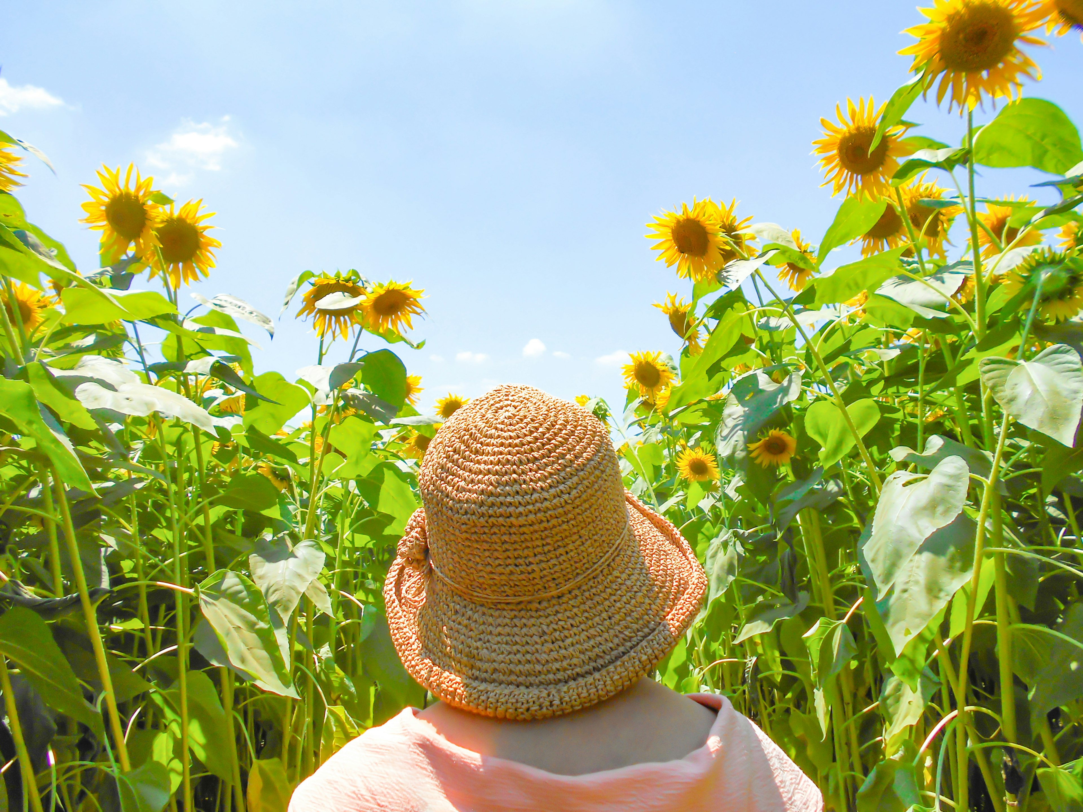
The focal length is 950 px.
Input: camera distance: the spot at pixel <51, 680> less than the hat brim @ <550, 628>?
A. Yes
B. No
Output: B
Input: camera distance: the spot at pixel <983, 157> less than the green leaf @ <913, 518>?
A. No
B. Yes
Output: A
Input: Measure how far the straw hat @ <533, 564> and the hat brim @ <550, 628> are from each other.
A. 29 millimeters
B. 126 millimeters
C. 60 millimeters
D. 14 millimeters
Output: C
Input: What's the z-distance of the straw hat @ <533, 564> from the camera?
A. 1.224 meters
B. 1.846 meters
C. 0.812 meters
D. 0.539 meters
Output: C
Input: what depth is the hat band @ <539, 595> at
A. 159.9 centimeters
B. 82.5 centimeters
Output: B
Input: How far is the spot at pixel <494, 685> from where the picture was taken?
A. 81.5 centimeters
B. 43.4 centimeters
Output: A
